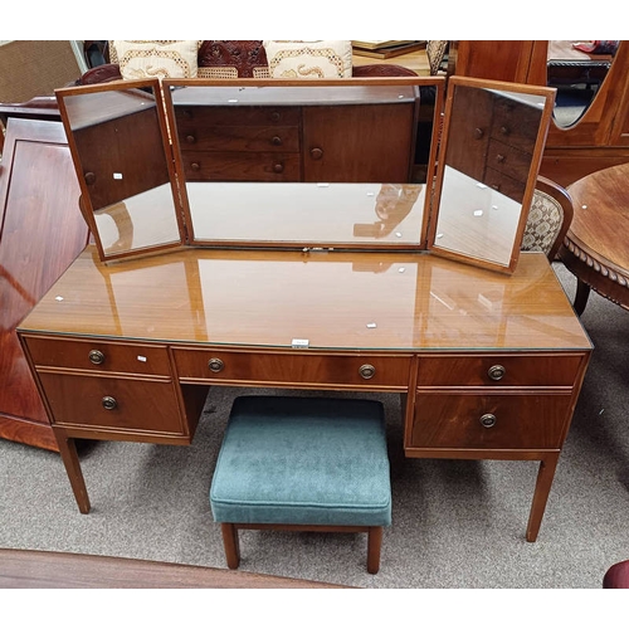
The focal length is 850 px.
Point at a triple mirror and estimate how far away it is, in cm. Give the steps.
Pixel: (310, 164)
Edge pixels: (76, 160), (536, 167)
Span in the image = √((536 - 76)² + (167 - 160)²) = 460 px
Actual span ≈ 128.1 cm
Distance from the camera = focal length × actual span / span in the image = 850 × 128.1 / 460 = 236.7 cm
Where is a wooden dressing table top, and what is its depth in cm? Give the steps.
Pixel: (311, 301)
Edge pixels: (44, 296), (573, 311)
Span in the image = √((573 - 44)² + (311 - 296)²) = 529 px
Actual span ≈ 141.2 cm
Distance from the camera = focal length × actual span / span in the image = 850 × 141.2 / 529 = 226.9 cm
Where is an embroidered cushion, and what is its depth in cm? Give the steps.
Pixel: (310, 58)
Edge pixels: (267, 58), (351, 59)
Span in the image = √((351 - 267)² + (59 - 58)²) = 84 px
Actual span ≈ 37.3 cm
Distance from the camera = focal length × actual span / span in the image = 850 × 37.3 / 84 = 377.4 cm
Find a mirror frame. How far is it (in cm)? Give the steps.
Pixel: (433, 159)
Edge pixels: (74, 159), (539, 162)
Span in the image = √((539 - 74)² + (162 - 159)²) = 465 px
Actual span ≈ 127.2 cm
Distance from the camera = focal length × actual span / span in the image = 850 × 127.2 / 465 = 232.5 cm
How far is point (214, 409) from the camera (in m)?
3.020
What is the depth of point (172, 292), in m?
2.324
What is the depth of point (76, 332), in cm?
221.4
